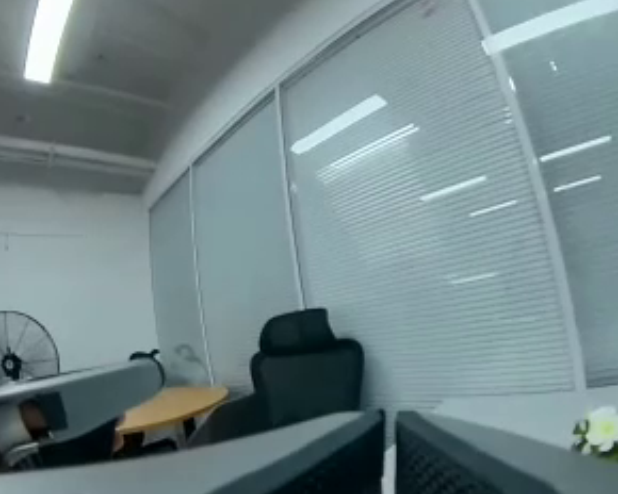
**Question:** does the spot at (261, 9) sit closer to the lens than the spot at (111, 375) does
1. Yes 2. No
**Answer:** 2

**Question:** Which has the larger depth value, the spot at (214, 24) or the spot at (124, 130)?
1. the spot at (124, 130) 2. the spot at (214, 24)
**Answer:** 1

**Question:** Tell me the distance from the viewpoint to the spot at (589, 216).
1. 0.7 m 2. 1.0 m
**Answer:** 1

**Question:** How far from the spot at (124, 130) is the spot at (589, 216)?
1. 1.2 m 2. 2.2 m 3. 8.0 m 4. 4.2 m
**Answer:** 4

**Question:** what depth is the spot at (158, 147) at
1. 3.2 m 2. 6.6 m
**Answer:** 1

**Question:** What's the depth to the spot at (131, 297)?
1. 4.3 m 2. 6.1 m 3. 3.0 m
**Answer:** 3

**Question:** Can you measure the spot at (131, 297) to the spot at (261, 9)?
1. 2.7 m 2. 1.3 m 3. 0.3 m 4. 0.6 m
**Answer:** 1

